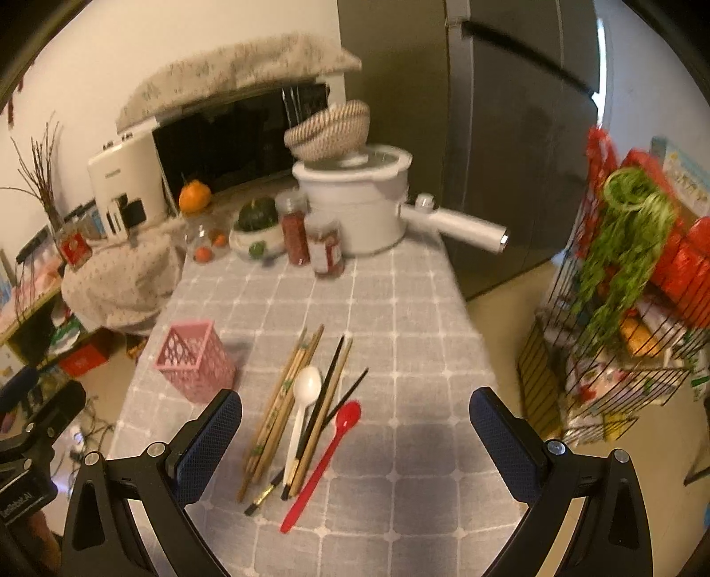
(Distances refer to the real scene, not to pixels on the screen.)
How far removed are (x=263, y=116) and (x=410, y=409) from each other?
0.682 meters

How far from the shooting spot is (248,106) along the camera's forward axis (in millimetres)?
470

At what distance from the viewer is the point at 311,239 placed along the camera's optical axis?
0.445 m

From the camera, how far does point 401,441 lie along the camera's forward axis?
11.47 inches

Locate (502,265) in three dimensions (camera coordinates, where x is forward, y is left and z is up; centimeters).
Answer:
(82.6, -49.5, 15.8)

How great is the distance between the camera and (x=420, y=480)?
25.4 cm

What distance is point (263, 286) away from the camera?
50.4cm

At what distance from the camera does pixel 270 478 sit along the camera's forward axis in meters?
0.265

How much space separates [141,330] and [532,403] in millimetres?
1125

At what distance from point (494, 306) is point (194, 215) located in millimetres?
922

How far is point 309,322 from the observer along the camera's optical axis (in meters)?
0.437

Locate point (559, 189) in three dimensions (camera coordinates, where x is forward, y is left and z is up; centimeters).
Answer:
(69.9, -71.7, 43.4)

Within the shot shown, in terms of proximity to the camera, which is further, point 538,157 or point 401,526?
point 538,157

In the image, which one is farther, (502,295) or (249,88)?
(502,295)

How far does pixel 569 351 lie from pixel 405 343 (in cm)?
32.3

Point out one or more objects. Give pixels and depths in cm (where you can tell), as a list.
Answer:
- red spoon (326, 457): 28.3 cm
- pink lattice basket (194, 361)
- wire rack (621, 337)
- white spoon (304, 402): 33.5 cm

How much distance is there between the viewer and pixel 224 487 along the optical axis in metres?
0.252

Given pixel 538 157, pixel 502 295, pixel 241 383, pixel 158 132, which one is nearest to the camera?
pixel 241 383
